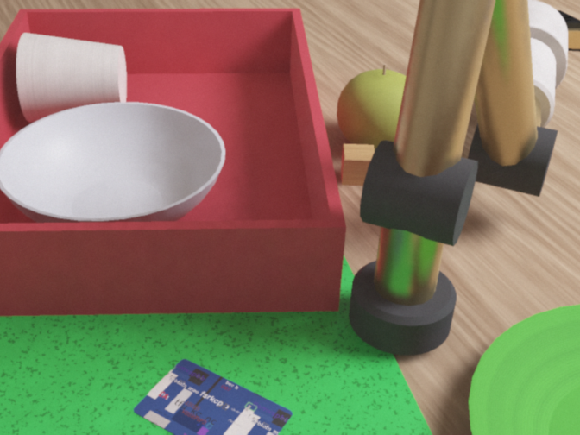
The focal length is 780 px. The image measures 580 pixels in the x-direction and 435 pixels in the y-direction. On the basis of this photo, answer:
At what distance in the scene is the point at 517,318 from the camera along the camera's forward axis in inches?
22.51

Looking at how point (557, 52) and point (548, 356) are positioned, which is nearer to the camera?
point (548, 356)

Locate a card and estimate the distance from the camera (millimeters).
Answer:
(209, 405), 490 millimeters

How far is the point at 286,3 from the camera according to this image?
3.528ft

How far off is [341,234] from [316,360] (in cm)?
8.6

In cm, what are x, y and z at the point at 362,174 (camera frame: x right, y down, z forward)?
(6.4, -3.8, 69.9)

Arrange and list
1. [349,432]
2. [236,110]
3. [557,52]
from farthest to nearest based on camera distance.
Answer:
1. [236,110]
2. [557,52]
3. [349,432]

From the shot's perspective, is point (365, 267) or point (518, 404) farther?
point (365, 267)

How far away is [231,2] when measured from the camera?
1.073m

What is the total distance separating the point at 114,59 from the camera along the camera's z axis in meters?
0.734

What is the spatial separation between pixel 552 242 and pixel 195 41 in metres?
0.432

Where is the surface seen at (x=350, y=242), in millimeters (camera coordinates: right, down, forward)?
(49, 21, 638)

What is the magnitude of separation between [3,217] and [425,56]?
381 millimetres

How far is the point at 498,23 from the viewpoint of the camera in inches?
18.85

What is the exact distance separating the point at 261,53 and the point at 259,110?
91mm

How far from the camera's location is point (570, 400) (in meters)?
0.504

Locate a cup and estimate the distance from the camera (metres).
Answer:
(67,74), 0.723 metres

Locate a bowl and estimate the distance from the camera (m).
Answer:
(110, 164), 0.696 m

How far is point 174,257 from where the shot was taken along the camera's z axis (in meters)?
0.529

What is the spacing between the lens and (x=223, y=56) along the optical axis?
0.864 meters
